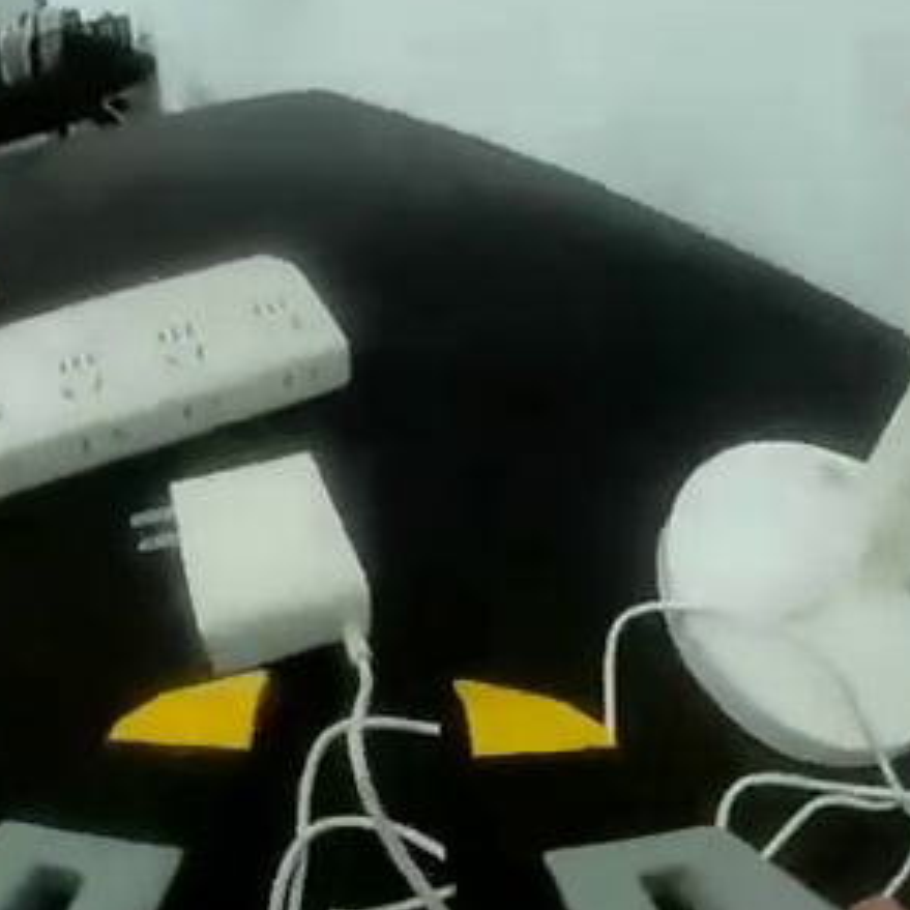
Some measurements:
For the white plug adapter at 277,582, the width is 0.050 m.
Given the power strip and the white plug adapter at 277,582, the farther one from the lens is the power strip.
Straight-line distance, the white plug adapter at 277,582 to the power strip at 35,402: 0.134 m.
